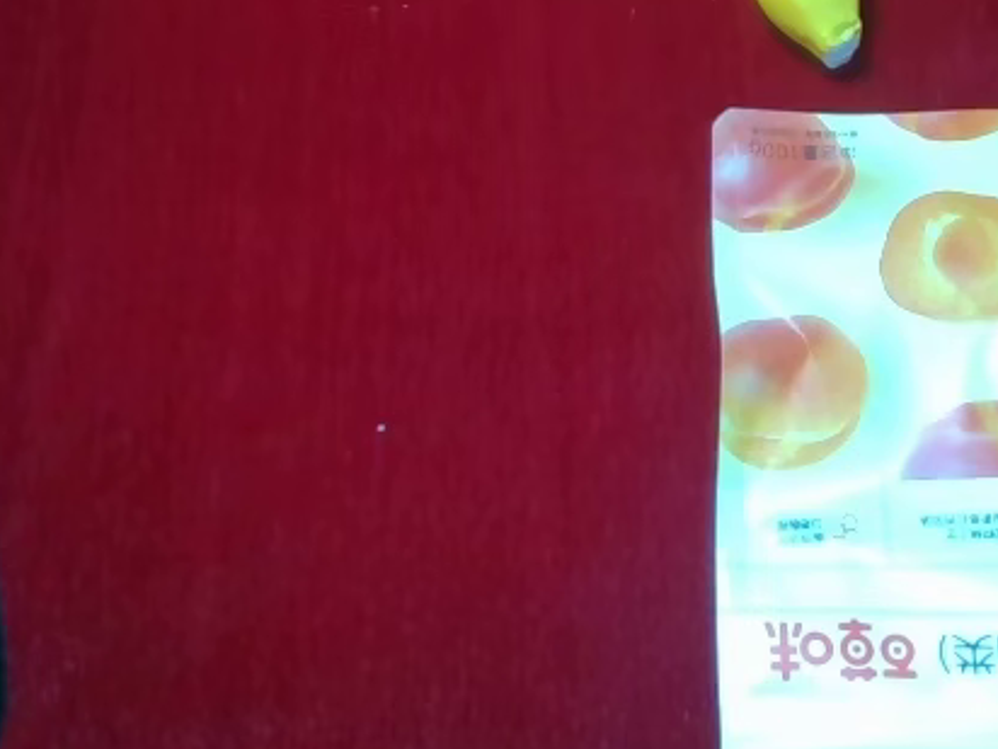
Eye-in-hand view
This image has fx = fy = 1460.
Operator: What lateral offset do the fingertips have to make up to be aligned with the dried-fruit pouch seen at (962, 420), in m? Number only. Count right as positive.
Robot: 0.096
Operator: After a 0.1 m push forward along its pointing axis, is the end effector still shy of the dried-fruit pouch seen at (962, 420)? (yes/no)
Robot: Yes.
